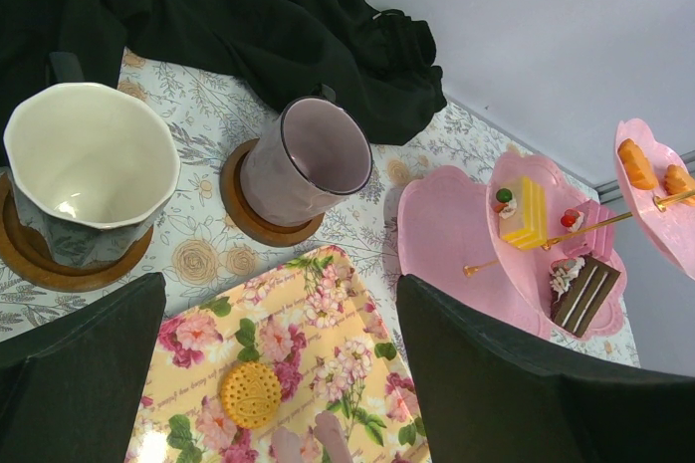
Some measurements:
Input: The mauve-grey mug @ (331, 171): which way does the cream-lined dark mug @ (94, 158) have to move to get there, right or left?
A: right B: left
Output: A
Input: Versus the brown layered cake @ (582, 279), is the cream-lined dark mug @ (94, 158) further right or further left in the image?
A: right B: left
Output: B
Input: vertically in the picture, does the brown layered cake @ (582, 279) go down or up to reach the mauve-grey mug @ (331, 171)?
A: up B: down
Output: A
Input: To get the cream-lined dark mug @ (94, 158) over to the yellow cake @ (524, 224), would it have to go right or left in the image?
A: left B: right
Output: B
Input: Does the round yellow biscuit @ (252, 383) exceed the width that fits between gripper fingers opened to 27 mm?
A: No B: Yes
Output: B
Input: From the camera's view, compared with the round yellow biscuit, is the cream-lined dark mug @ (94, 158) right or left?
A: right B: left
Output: B
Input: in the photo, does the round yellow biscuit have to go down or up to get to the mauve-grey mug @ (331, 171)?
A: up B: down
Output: A
